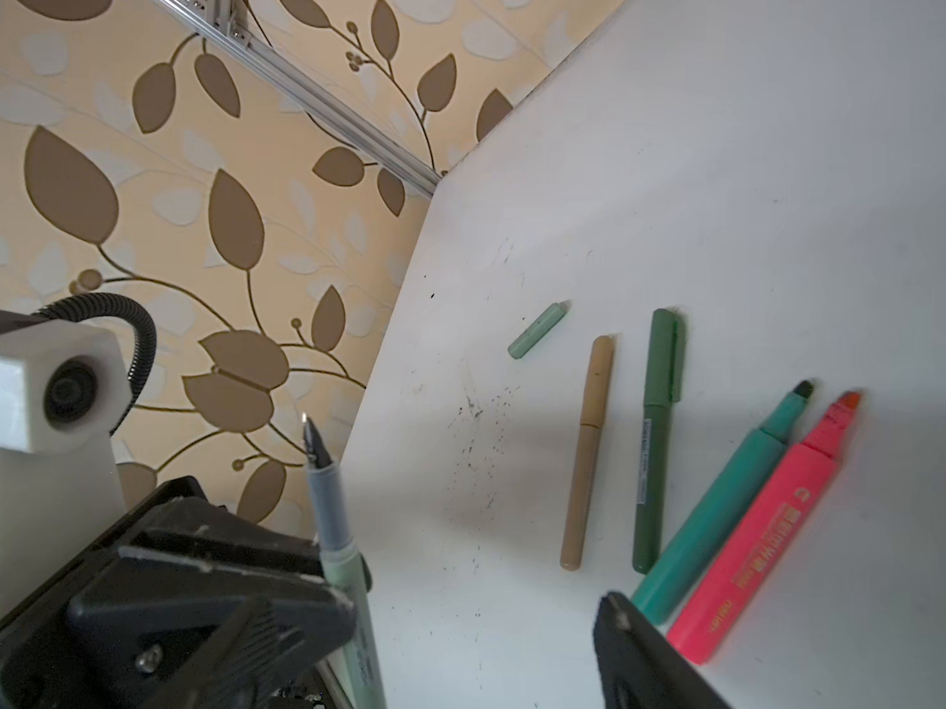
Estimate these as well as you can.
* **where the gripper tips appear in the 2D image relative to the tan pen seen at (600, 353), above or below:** below
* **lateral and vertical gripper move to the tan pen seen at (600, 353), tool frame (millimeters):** 109 right / 25 down
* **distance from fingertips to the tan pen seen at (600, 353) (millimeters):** 225
